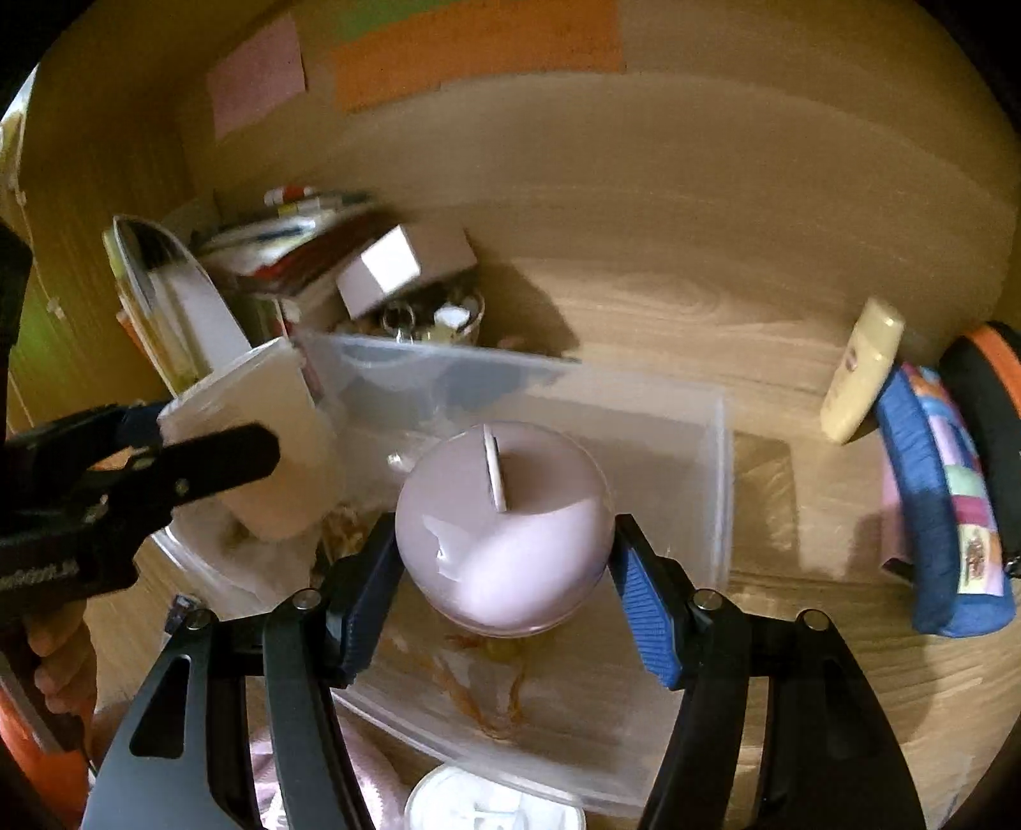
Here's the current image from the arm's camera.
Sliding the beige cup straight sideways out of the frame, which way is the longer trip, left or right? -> Right.
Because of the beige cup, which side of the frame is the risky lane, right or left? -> Left.
